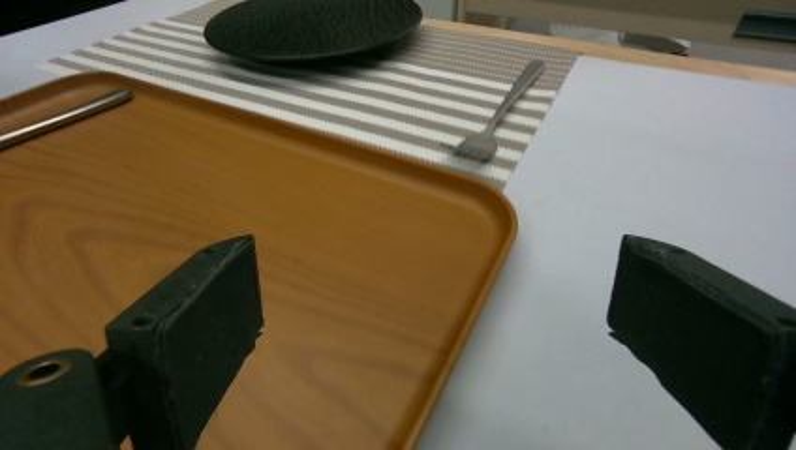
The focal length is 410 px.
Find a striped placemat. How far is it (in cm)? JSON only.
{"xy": [402, 100], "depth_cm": 31.1}
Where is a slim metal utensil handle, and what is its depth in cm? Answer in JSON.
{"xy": [121, 96], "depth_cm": 31.3}
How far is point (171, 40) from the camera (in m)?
0.423
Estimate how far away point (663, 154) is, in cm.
25.3
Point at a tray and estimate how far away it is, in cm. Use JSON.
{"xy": [177, 173], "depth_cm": 24.5}
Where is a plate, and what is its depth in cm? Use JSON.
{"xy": [263, 30], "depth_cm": 40.5}
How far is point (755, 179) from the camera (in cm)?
23.3
